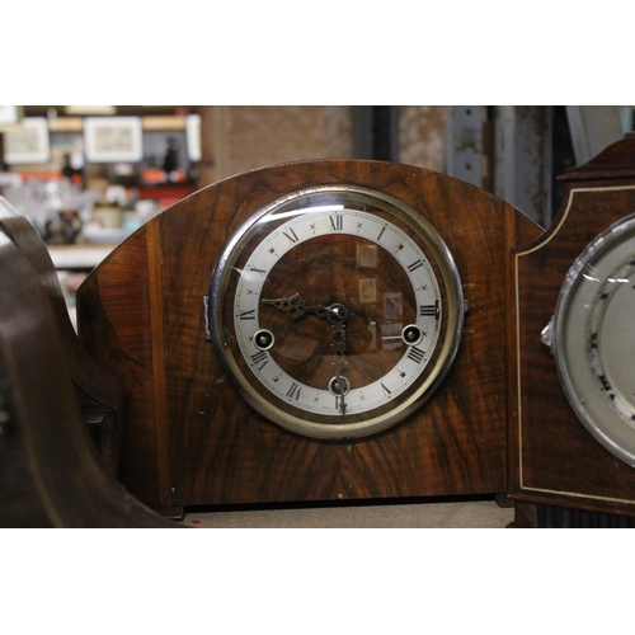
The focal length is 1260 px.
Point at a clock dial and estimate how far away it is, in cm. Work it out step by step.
Location: (335, 311)
Opposite edges: (239, 387), (434, 233)
Apparent size = sqrt((434 - 239)**2 + (387 - 233)**2) = 248 px
Physical size ~ 15.3 cm
Distance = focal length * physical size / apparent size = 1260 * 15.3 / 248 = 77.7 cm
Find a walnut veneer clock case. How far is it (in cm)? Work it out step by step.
Location: (302, 339)
Opposite edges: (97, 358), (504, 309)
Apparent size = sqrt((504 - 97)**2 + (358 - 309)**2) = 410 px
Physical size ~ 25.4 cm
Distance = focal length * physical size / apparent size = 1260 * 25.4 / 410 = 78.1 cm
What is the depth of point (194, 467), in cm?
78.5
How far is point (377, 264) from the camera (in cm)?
77.0
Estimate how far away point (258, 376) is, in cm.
77.0
